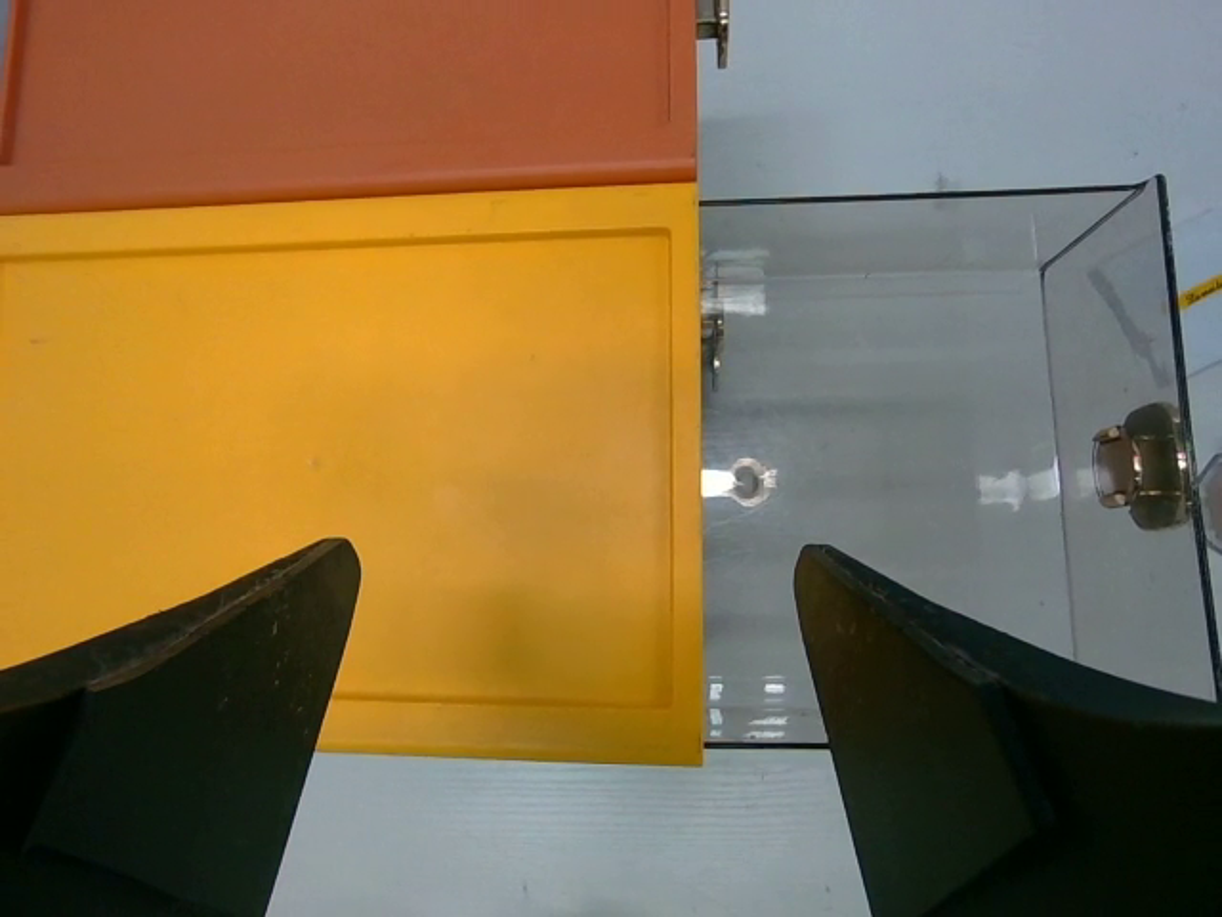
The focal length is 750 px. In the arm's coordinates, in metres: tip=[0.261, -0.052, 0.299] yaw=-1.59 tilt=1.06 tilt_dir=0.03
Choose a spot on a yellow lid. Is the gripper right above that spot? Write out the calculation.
Yellow lid: at (344, 459)
Where the gripper would land: (601, 567)
Offset right in the picture ≈ -0.076 m
Offset up in the picture ≈ 0.031 m
Picture right, in the arm's axes = (cos(yaw), sin(yaw)) = (cos(-1.59), sin(-1.59)) = (-0.019, -1.000)
Picture up, in the arm's axes = (-sin(yaw), cos(yaw)) = (1.000, -0.019)
Move = offset right × picture right + offset up × picture up = -0.076 × (-0.019, -1.000) + 0.031 × (1.000, -0.019) = (0.032, 0.075) m
Goal = tip + move = (0.261, -0.052) + (0.032, 0.075) = (0.293, 0.023) m
Length of the move = √(0.032² + 0.075²) = 0.082 m
Lined up (within 0.02 m)? 0.082 ≥ 0.02, so no
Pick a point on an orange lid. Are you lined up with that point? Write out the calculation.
Orange lid: at (344, 96)
Where the gripper would land: (601, 567)
Offset right in the picture ≈ -0.082 m
Offset up in the picture ≈ 0.146 m
Picture right, in the arm's axes = (cos(yaw), sin(yaw)) = (cos(-1.59), sin(-1.59)) = (-0.019, -1.000)
Picture up, in the arm's axes = (-sin(yaw), cos(yaw)) = (1.000, -0.019)
Move = offset right × picture right + offset up × picture up = -0.082 × (-0.019, -1.000) + 0.146 × (1.000, -0.019) = (0.148, 0.079) m
Goal = tip + move = (0.261, -0.052) + (0.148, 0.079) = (0.409, 0.027) m
Length of the move = √(0.148² + 0.079²) = 0.168 m
Lined up (within 0.02 m)? 0.168 ≥ 0.02, so no
